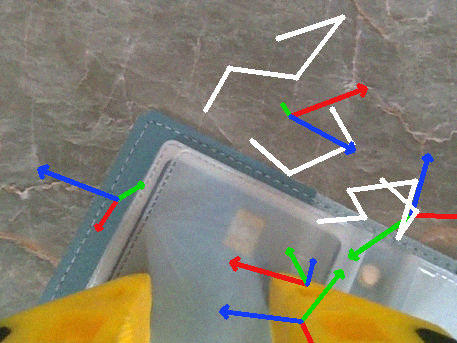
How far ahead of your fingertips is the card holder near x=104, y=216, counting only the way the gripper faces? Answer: 2.1 centimetres
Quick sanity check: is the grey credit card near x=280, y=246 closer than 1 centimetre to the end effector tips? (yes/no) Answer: No
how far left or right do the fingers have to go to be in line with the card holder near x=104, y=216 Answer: Left: 3.3 centimetres
